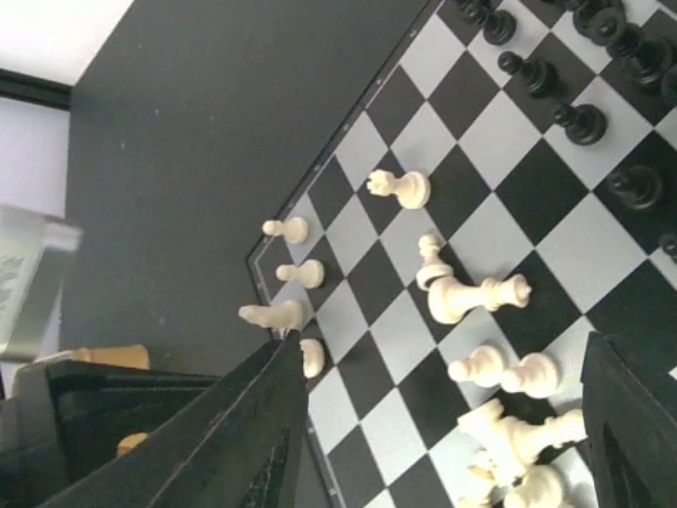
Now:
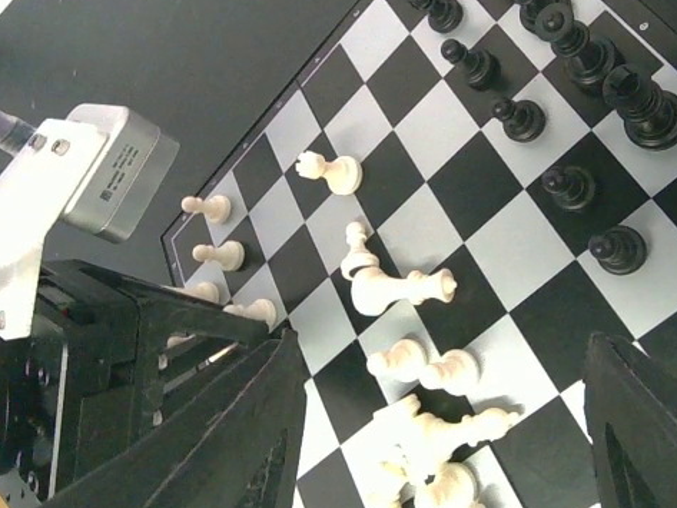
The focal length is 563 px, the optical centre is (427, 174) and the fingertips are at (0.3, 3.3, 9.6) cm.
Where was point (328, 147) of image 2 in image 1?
[396, 164]
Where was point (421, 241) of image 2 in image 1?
[493, 248]
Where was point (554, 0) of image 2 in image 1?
[606, 5]
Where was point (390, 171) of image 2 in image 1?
[457, 182]
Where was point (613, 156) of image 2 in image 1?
out of view
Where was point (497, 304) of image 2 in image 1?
[572, 306]
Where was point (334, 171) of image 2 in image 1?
[403, 186]
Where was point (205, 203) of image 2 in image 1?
[284, 226]
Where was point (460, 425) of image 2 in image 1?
[543, 427]
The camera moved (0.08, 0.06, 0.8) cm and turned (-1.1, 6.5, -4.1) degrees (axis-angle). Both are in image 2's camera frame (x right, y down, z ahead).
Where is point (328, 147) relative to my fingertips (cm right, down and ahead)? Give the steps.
In image 1: (396, 164)
Lens distortion: small
Without the rotation = (396, 164) rotated by (1.1, -6.5, 4.1) degrees = (332, 148)
Shift in x = 332 - 328 = 4 px, too small to triangulate
Depth by eye ~ 26.8 cm
Right of the camera = (x - centre x) * depth / focal length = (328 - 427) * 26.8 / 563 = -4.7 cm
Down from the camera = (y - centre y) * depth / focal length = (147 - 174) * 26.8 / 563 = -1.3 cm
Offset = (right, down, depth) - fingertips = (-4.7, -1.3, 26.8) - (0.3, 3.3, 9.6) = (-5.0, -4.6, 17.2) cm
Between the fingers? no
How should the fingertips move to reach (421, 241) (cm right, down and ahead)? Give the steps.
In image 1: (493, 248)
Lens distortion: small
Without the rotation = (493, 248) rotated by (1.1, -6.5, 4.1) degrees = (424, 239)
Shift in x = 424 - 421 = 3 px, too small to triangulate
Depth by eye ~ 22.5 cm
Right of the camera = (x - centre x) * depth / focal length = (421 - 427) * 22.5 / 563 = -0.2 cm
Down from the camera = (y - centre y) * depth / focal length = (241 - 174) * 22.5 / 563 = 2.7 cm
Offset = (right, down, depth) - fingertips = (-0.2, 2.7, 22.5) - (0.3, 3.3, 9.6) = (-0.5, -0.6, 12.9) cm
Between the fingers? no
